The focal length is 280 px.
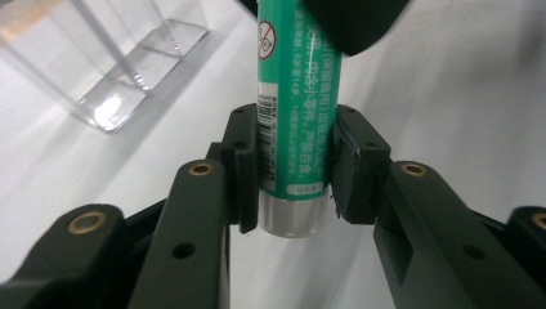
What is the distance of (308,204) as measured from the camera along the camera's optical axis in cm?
10.1

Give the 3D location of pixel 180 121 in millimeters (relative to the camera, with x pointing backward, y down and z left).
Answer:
(-197, -23, 65)

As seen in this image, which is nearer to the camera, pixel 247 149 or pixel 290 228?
pixel 247 149

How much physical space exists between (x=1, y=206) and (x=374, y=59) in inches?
10.76

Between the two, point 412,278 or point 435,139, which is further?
point 435,139

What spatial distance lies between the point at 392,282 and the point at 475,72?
17.0 cm

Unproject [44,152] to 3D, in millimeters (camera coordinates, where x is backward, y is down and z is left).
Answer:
(-206, -2, 170)

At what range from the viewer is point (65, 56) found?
0.24 meters

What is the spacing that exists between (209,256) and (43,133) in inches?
9.41

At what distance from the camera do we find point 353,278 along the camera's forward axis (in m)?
0.13

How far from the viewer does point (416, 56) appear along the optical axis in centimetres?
19.3

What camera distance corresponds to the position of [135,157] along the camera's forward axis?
7.44 inches

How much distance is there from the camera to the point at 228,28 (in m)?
0.24

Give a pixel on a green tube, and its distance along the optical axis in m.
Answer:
(292, 97), 0.089 m

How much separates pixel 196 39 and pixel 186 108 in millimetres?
77

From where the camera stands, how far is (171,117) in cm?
20.1

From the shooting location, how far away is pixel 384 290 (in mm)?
125

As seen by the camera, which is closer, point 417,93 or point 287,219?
point 287,219
